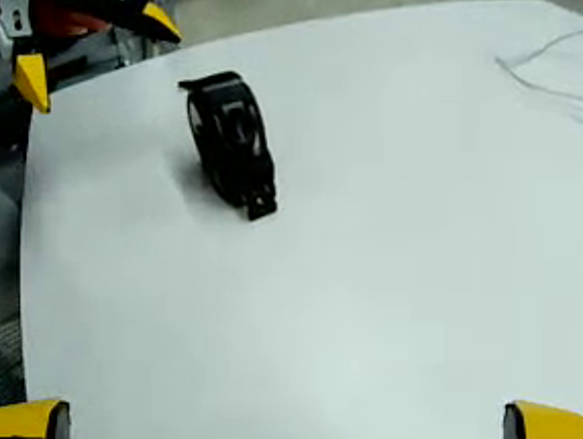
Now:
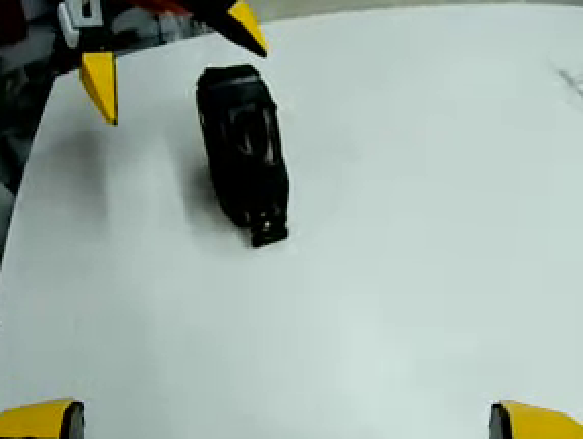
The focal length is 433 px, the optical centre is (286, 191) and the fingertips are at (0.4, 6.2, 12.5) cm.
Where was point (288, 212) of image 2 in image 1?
[275, 190]
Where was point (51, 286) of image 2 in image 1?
[66, 282]
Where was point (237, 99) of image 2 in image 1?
[227, 97]
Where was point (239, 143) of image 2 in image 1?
[233, 133]
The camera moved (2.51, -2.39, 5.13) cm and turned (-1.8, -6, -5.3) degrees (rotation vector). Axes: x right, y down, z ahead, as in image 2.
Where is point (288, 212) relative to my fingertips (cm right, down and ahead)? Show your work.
In image 1: (275, 190)
Lens distortion: small
Without the rotation = (275, 190) rotated by (1.8, 6, 5.3) degrees = (321, 177)
Shift in y = 177 - 212 = -35 px
Pixels from centre = 177 - 191 = -14 px
Depth = (focal length * move down - pixels from centre * move ahead) / shift = (433 * (-2.39) - (-14) * 5.13) / (-35) = (-1034.87 - (-71.82)) / (-35) = -963.05 / (-35) = 27.5 cm
Right of the camera = (x - centre x) * depth / focal length = (288 - 286) * 27.5 / 433 = 0.1 cm
Down from the camera = (y - centre y) * depth / focal length = (212 - 191) * 27.5 / 433 = 1.3 cm
Offset = (right, down, depth) - fingertips = (0.1, 1.3, 27.5) - (0.4, 6.2, 12.5) = (-0.3, -4.9, 15.0) cm
Between the fingers? no
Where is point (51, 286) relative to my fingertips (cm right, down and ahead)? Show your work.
In image 1: (66, 282)
Lens distortion: too large to triangulate
Depth by eye ≈ 24.5 cm
Right of the camera ≈ -15.1 cm
Down from the camera ≈ 6.2 cm
Offset = (right, down, depth) - fingertips = (-15.1, 6.2, 24.5) - (0.4, 6.2, 12.5) = (-15.5, 0.0, 12.0) cm
Between the fingers? no
